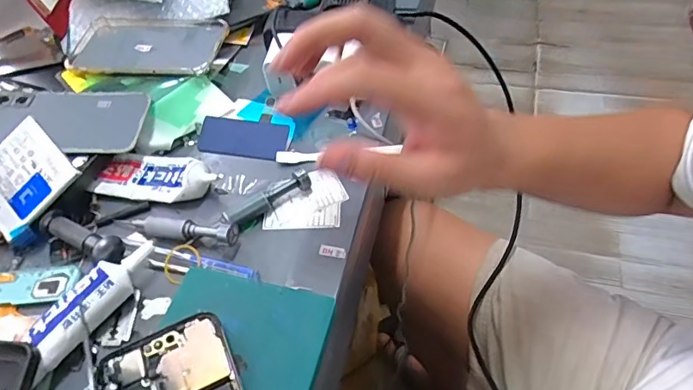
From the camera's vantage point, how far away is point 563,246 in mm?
1151

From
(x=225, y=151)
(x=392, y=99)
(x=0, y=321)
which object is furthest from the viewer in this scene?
(x=225, y=151)

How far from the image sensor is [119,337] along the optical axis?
32.8 centimetres

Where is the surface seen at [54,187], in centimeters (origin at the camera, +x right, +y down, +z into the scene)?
(-21.9, -0.5, 36.8)

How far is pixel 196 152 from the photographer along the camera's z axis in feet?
1.427

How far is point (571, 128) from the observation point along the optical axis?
15.13 inches

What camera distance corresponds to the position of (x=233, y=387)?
28.0 cm

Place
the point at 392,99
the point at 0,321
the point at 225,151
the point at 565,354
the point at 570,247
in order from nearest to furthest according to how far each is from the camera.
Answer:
the point at 392,99 < the point at 0,321 < the point at 225,151 < the point at 565,354 < the point at 570,247

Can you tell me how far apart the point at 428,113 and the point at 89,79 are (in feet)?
1.197

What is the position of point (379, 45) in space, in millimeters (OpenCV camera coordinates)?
(18, -84, 274)

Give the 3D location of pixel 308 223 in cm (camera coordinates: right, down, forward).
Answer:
(-3.0, 2.2, 38.1)

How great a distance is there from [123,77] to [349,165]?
0.307 m

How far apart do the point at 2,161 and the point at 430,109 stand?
329 mm

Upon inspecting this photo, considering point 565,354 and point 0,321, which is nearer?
point 0,321

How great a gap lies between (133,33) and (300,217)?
0.302 meters

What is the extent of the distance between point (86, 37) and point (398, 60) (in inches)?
15.75

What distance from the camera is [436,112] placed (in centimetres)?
28.0

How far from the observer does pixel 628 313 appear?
536 mm

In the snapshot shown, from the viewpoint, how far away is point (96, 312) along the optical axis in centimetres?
31.8

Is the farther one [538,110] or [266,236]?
[538,110]

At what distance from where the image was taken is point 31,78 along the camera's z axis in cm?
50.8

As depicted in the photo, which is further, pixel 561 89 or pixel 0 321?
pixel 561 89

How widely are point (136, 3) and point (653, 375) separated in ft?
2.075
